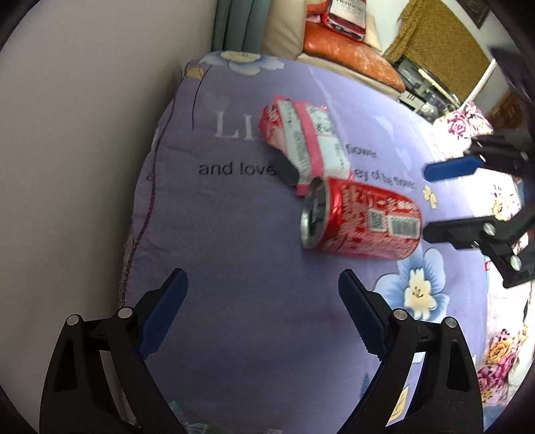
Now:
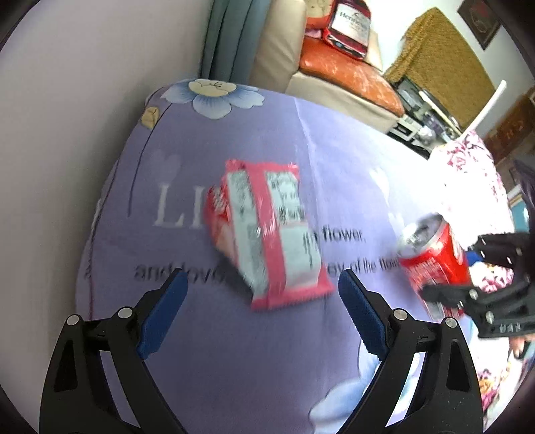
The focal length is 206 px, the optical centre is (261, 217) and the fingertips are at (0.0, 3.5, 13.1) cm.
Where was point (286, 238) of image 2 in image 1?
[322, 143]
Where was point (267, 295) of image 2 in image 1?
[312, 181]
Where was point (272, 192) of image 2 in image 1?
[310, 114]
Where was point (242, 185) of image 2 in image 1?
[289, 107]
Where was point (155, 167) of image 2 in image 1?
[210, 102]
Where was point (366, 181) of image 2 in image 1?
[374, 123]
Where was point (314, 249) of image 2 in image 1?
[343, 154]
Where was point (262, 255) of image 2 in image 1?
[305, 151]
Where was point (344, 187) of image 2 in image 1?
[357, 123]
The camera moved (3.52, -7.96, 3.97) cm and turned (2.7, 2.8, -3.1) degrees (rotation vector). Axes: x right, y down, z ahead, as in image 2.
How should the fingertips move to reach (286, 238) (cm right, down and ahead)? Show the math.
Same point in image 1: (322, 143)
Lens distortion: too large to triangulate
Depth ~ 15.0 cm
Right of the camera = (x - centre x) * depth / focal length = (286 - 261) * 15.0 / 206 = 1.8 cm
Down from the camera = (y - centre y) * depth / focal length = (238 - 217) * 15.0 / 206 = 1.5 cm
From the fingertips = (right, down, depth) - fingertips = (1.8, 1.5, 15.0) - (0.0, 3.5, 13.1) = (1.8, -2.0, 1.9) cm
Would closing now pinch that exact spot? no
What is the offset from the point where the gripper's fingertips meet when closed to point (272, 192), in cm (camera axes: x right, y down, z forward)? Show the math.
Same point in image 1: (310, 114)
Lens distortion: too large to triangulate
Depth ~ 15.9 cm
Right of the camera = (x - centre x) * depth / focal length = (272 - 261) * 15.9 / 206 = 0.8 cm
Down from the camera = (y - centre y) * depth / focal length = (192 - 217) * 15.9 / 206 = -1.9 cm
From the fingertips = (right, down, depth) - fingertips = (0.8, -1.9, 15.9) - (0.0, 3.5, 13.1) = (0.8, -5.4, 2.8) cm
Would closing now pinch that exact spot? no
